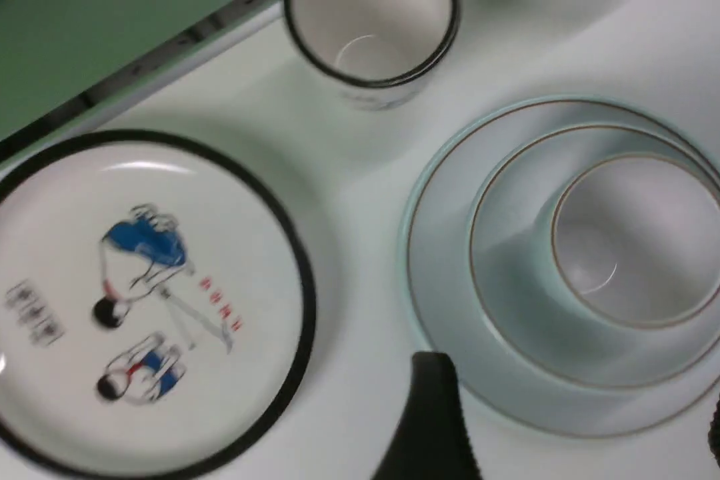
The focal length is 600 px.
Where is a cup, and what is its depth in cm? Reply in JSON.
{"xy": [375, 44], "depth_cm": 32.4}
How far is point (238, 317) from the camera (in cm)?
30.8
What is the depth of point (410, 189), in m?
0.321
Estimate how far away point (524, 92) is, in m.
0.325
